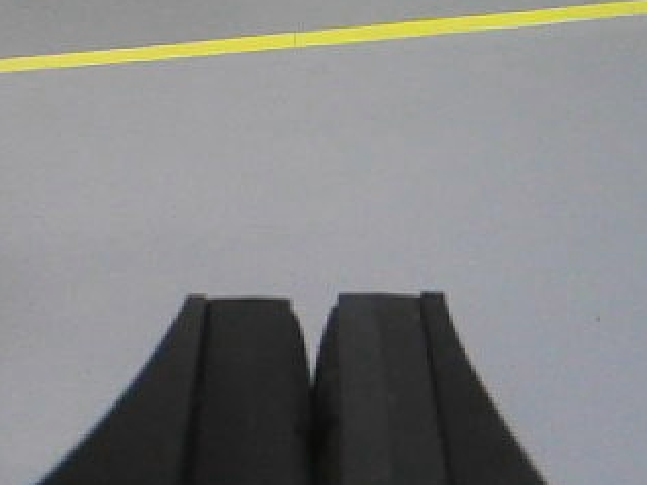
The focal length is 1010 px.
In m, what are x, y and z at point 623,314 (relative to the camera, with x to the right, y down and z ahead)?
(0.373, 0.088, 1.293)

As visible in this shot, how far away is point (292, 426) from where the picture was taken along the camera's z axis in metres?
0.11

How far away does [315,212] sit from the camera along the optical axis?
4.928ft

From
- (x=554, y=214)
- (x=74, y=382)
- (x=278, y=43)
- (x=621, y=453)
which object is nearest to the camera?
(x=621, y=453)

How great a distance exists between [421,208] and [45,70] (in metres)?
0.84

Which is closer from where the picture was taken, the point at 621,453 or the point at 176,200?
the point at 621,453

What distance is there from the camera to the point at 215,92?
1.77 meters

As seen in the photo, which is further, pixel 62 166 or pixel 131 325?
pixel 62 166

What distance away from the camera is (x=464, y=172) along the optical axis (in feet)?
5.03

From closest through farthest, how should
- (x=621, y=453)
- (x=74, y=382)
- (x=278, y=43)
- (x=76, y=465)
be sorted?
(x=76, y=465) → (x=621, y=453) → (x=74, y=382) → (x=278, y=43)

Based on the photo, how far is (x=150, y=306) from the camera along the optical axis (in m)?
1.40

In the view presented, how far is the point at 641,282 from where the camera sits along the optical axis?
1.33 meters

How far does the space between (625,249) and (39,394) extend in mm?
782

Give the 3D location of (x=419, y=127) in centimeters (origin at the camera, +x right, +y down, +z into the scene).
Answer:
(15.5, -18.6, 163.1)

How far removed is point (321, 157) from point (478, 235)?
0.30 m

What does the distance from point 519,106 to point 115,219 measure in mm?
667

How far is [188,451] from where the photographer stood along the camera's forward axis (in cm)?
10.6

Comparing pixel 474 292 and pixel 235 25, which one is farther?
pixel 235 25

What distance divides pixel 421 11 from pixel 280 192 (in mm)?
572

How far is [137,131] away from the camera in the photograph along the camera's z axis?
1712mm

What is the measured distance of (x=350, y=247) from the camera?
1.44 meters

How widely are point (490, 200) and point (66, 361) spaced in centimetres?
62.7

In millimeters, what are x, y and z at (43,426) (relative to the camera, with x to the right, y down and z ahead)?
(-338, 220, 1268)
